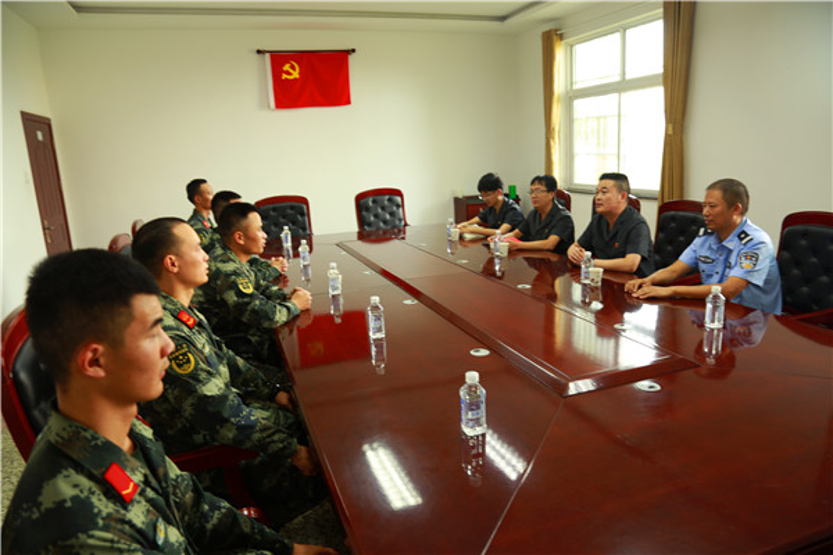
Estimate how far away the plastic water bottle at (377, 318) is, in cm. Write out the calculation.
Edges: (374, 295), (377, 339)
Real size ≈ 16.4 cm
Size in pixels = sqrt((377 - 374)^2 + (339 - 295)^2) = 44 px
Focal length ≈ 540 px
Distance from the camera = focal length * real size / size in pixels = 540 * 16.4 / 44 = 201.3 cm
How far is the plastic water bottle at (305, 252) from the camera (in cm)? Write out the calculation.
Edges: (301, 239), (306, 265)
Real size ≈ 16.6 cm
Size in pixels = sqrt((306 - 301)^2 + (265 - 239)^2) = 26 px
Distance from the camera = focal length * real size / size in pixels = 540 * 16.6 / 26 = 344.8 cm
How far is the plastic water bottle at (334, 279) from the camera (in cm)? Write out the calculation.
Edges: (333, 261), (335, 295)
Real size ≈ 16.9 cm
Size in pixels = sqrt((335 - 333)^2 + (295 - 261)^2) = 34 px
Distance from the camera = focal length * real size / size in pixels = 540 * 16.9 / 34 = 268.4 cm
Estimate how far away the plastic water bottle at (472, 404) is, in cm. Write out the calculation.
Edges: (471, 370), (474, 437)
Real size ≈ 15.9 cm
Size in pixels = sqrt((474 - 471)^2 + (437 - 370)^2) = 67 px
Distance from the camera = focal length * real size / size in pixels = 540 * 15.9 / 67 = 128.1 cm
